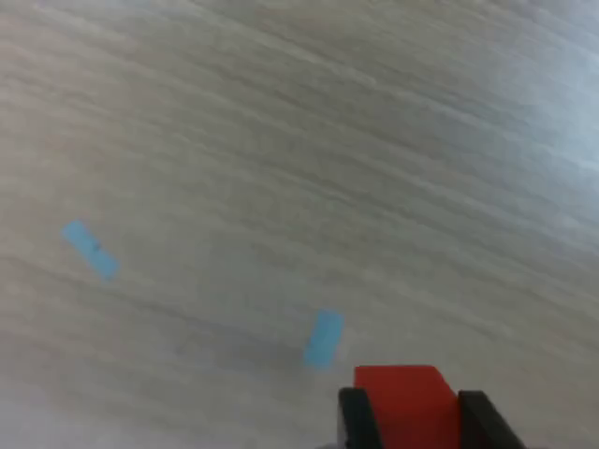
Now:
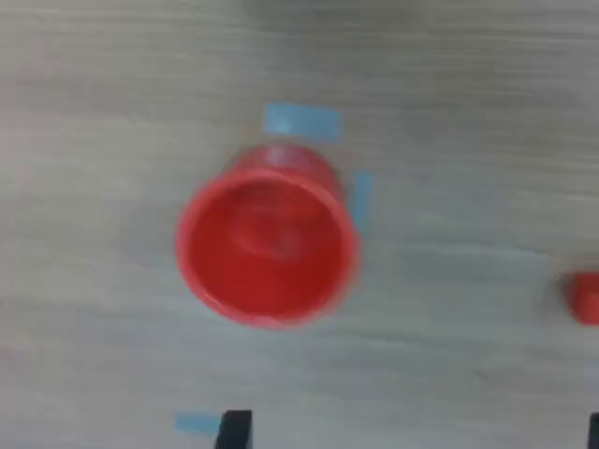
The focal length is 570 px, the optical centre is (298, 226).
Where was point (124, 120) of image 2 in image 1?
out of view
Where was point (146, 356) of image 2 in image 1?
out of view
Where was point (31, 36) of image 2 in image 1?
out of view
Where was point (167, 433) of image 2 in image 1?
out of view
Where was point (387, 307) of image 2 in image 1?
out of view
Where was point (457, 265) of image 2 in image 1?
out of view
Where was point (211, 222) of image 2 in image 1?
out of view
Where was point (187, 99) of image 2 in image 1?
out of view
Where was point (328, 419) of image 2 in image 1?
out of view
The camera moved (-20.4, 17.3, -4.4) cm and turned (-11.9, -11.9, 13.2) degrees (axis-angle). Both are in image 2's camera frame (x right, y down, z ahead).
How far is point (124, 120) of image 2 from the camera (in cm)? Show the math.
In image 1: out of view, so can't triangulate
Depth by eye ≈ 34.4 cm
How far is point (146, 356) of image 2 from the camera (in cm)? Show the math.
In image 1: out of view, so can't triangulate
Depth by eye ≈ 42.7 cm
